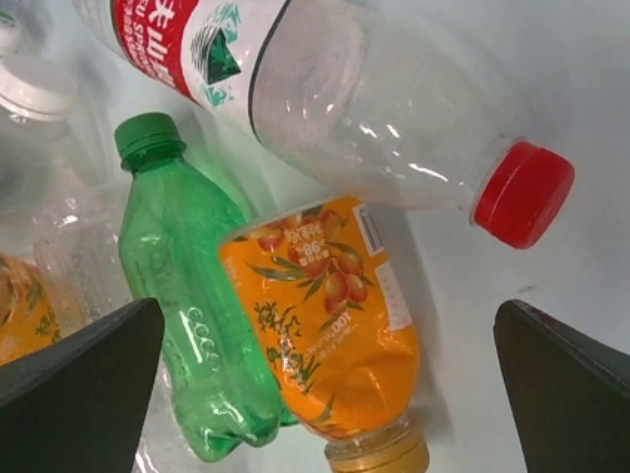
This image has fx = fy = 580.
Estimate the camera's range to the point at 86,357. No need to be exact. Around 107 mm.
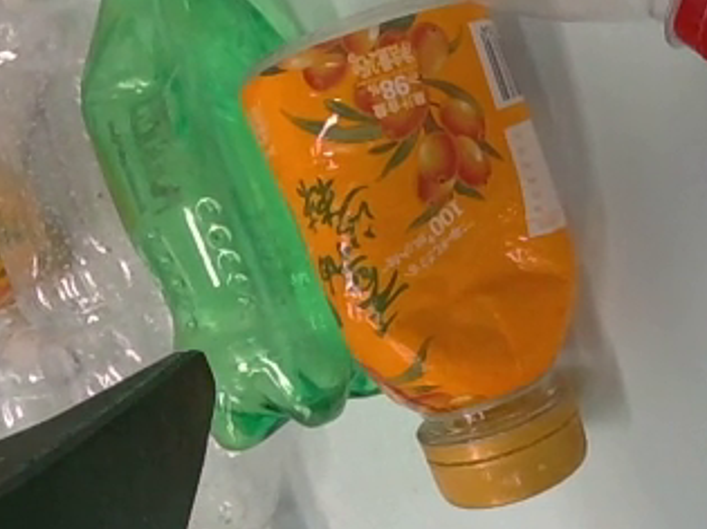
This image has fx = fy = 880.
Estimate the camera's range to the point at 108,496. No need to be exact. Around 113 mm.
